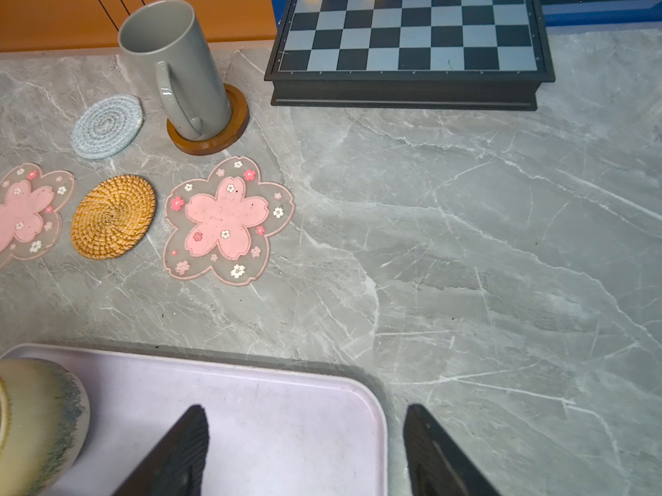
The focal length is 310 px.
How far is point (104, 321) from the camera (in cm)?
32.6
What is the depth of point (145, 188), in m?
0.381
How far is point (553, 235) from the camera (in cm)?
29.6
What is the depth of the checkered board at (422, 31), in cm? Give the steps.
Real size ~ 31.0 cm
Opposite edges: (280, 34), (542, 29)
Size in the image = sqrt((542 - 280)**2 + (34 - 29)**2) = 262 px
Distance = focal length * real size / size in the image = 310 * 31.0 / 262 = 36.7 cm
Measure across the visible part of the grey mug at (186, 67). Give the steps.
Real size ~ 7.2 cm
Opposite edges: (146, 83), (212, 58)
Size in the image = sqrt((212 - 146)**2 + (83 - 58)**2) = 71 px
